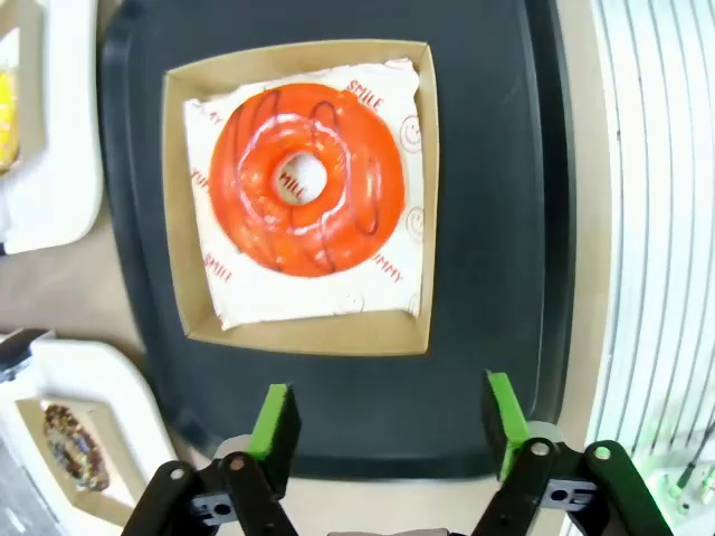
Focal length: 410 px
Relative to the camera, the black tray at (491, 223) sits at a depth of 7.9 in.
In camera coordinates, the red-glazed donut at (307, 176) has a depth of 7.4 in.
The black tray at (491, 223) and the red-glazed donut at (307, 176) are 3.8 in apart.
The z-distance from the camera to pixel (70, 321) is 10.7 in.
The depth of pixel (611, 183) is 7.1 in.
